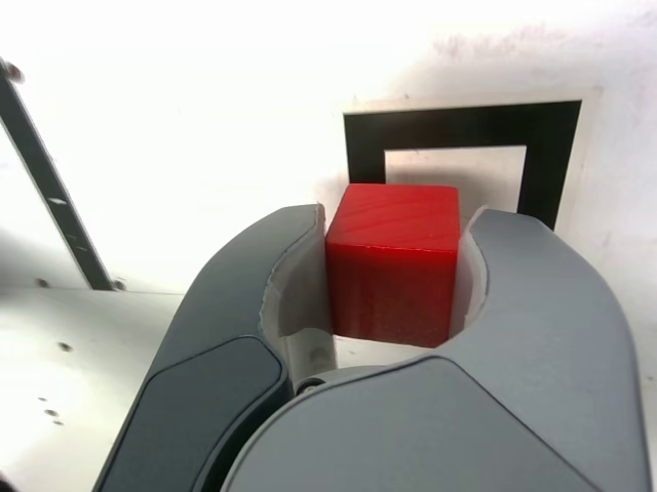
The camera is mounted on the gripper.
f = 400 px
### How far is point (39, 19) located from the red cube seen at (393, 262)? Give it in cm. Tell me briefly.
I'd say 20.1 centimetres.

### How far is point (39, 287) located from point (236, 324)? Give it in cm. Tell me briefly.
I'd say 28.2 centimetres.

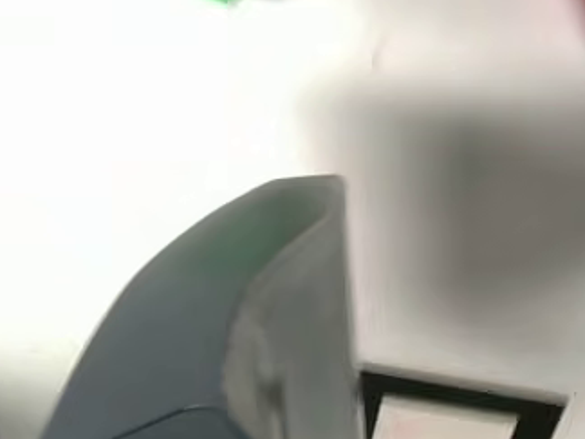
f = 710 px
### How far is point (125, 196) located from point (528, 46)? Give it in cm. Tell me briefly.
I'd say 15.8 centimetres.

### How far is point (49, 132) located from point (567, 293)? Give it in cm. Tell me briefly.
I'd say 20.8 centimetres.

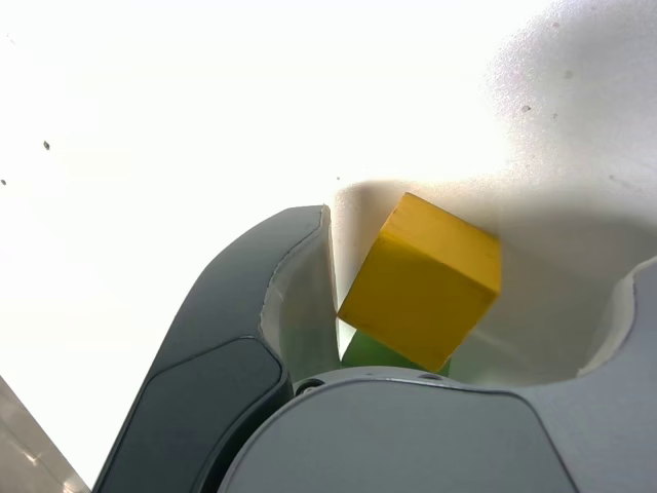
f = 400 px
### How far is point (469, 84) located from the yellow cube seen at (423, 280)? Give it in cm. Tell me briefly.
I'd say 6.9 centimetres.

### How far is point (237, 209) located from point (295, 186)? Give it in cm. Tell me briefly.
I'd say 3.4 centimetres.

